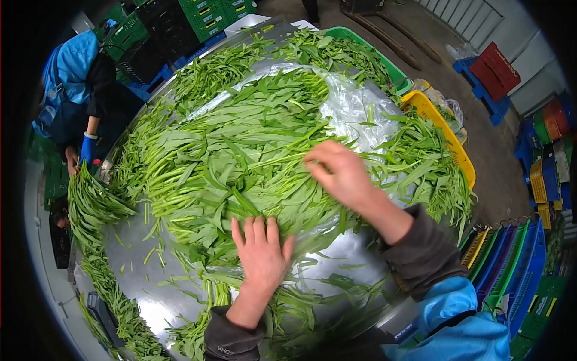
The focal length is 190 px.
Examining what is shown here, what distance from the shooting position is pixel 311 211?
0.371 metres

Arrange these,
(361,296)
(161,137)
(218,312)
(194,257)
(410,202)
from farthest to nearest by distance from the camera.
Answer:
1. (410,202)
2. (361,296)
3. (161,137)
4. (194,257)
5. (218,312)

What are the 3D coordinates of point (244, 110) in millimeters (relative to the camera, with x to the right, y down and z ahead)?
(-146, -176, 415)

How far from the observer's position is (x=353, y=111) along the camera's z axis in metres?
0.455

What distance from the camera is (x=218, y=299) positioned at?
38.9cm

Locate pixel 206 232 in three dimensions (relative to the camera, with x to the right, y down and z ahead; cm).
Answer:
(-18.7, 9.5, 31.1)

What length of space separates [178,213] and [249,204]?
155 millimetres

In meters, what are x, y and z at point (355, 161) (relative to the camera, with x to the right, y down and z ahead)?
(0.078, -0.032, 0.273)

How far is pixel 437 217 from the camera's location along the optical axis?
1.445 feet

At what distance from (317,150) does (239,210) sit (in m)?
0.198

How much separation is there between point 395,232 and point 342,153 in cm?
15.1

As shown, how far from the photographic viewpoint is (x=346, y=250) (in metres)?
0.438

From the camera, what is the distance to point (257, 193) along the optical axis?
0.389m

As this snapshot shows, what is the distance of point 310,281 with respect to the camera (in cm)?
41.5

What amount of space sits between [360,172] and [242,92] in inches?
14.68

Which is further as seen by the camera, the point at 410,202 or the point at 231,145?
the point at 410,202

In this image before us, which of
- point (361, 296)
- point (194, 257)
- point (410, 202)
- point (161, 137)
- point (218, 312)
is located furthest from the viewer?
point (410, 202)

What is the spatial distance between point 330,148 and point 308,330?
18.23 inches

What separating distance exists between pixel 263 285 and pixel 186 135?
0.350m

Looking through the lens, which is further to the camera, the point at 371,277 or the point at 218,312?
the point at 371,277

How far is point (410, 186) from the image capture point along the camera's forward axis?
46.6cm

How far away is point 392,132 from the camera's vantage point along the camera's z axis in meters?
0.452

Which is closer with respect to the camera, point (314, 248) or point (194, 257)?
point (194, 257)
